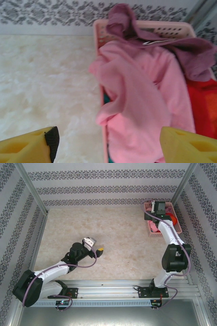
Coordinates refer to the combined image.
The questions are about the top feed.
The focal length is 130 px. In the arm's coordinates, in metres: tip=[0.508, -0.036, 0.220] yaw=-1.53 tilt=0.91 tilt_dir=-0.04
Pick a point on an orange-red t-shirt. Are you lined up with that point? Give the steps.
Orange-red t-shirt: pixel (203, 105)
Going straight down, the gripper lands at: (98, 143)
Gap right in the image: about 0.141 m
Gap up in the image: about 0.043 m
Image right, in the arm's axes = (cos(yaw), sin(yaw)) = (cos(-1.53), sin(-1.53)) = (0.041, -0.999)
Image up, in the arm's axes = (-sin(yaw), cos(yaw)) = (0.999, 0.041)
Move = gap right * image right + gap up * image up = 0.141 * (0.041, -0.999) + 0.043 * (0.999, 0.041) = (0.049, -0.139) m
Goal = tip + move = (0.508, -0.036) + (0.049, -0.139) = (0.557, -0.175) m
Length of the move = sqrt(0.049^2 + (-0.139)^2) = 0.147 m
Lined up (within 0.02 m)? 0.147 >= 0.02, so no
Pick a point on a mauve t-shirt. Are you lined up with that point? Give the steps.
Mauve t-shirt: pixel (190, 51)
Going straight down, the gripper lands at: (98, 143)
Gap right in the image: about 0.132 m
Gap up in the image: about 0.123 m
Image right, in the arm's axes = (cos(yaw), sin(yaw)) = (cos(-1.53), sin(-1.53)) = (0.041, -0.999)
Image up, in the arm's axes = (-sin(yaw), cos(yaw)) = (0.999, 0.041)
Move = gap right * image right + gap up * image up = 0.132 * (0.041, -0.999) + 0.123 * (0.999, 0.041) = (0.128, -0.127) m
Goal = tip + move = (0.508, -0.036) + (0.128, -0.127) = (0.636, -0.163) m
Length of the move = sqrt(0.128^2 + (-0.127)^2) = 0.180 m
Lined up (within 0.02 m)? 0.180 >= 0.02, so no
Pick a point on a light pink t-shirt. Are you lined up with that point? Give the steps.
Light pink t-shirt: pixel (142, 95)
Going straight down, the gripper lands at: (98, 143)
Gap right in the image: about 0.049 m
Gap up in the image: about 0.051 m
Image right, in the arm's axes = (cos(yaw), sin(yaw)) = (cos(-1.53), sin(-1.53)) = (0.041, -0.999)
Image up, in the arm's axes = (-sin(yaw), cos(yaw)) = (0.999, 0.041)
Move = gap right * image right + gap up * image up = 0.049 * (0.041, -0.999) + 0.051 * (0.999, 0.041) = (0.053, -0.047) m
Goal = tip + move = (0.508, -0.036) + (0.053, -0.047) = (0.561, -0.083) m
Length of the move = sqrt(0.053^2 + (-0.047)^2) = 0.071 m
Lined up (within 0.02 m)? 0.071 >= 0.02, so no
